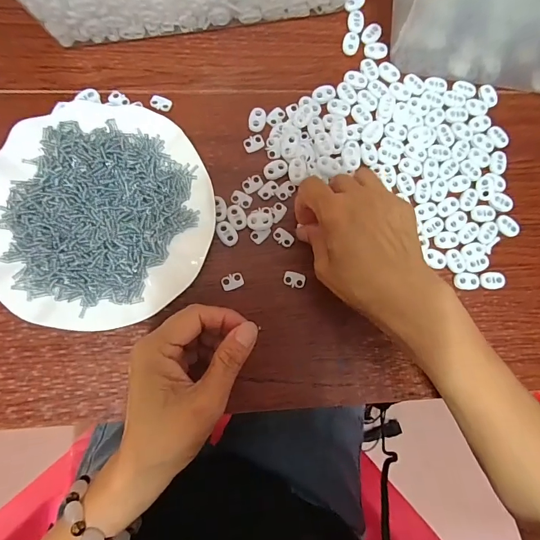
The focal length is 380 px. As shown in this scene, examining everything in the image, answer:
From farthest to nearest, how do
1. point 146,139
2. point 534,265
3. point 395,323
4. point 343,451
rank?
point 343,451 → point 534,265 → point 146,139 → point 395,323

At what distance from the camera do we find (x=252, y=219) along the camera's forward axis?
13.21 inches

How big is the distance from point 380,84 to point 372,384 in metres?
0.28

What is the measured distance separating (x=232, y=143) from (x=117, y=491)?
0.926 ft

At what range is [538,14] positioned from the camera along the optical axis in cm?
38.7

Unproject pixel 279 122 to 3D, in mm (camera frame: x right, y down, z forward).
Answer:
(9, -136, 353)

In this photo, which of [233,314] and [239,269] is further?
[239,269]

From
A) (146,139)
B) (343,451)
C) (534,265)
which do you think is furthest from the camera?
(343,451)

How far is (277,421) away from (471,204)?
32.3cm

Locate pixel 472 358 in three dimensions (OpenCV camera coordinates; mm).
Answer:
(137, 60, 257)

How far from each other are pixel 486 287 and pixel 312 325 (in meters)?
0.16

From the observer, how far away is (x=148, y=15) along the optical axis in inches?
12.89

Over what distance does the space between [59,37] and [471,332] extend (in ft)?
1.34

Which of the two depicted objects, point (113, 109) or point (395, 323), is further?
point (113, 109)

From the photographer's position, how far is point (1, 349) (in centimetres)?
31.2

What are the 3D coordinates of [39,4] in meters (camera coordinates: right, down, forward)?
(-0.179, -0.206, 0.295)

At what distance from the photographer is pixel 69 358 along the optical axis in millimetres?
316

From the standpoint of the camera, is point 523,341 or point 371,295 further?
point 523,341

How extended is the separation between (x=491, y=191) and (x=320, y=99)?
180 millimetres

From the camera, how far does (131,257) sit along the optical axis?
0.31 m

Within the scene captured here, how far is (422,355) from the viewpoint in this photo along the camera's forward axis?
25.2cm

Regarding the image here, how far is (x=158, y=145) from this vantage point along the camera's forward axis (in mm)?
324

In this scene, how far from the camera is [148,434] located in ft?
0.77
